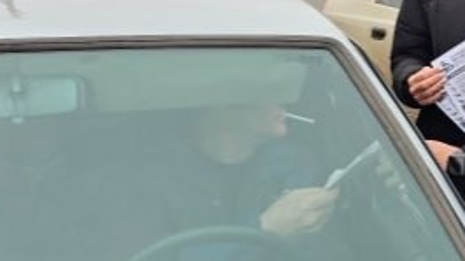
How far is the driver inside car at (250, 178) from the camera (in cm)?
210.4
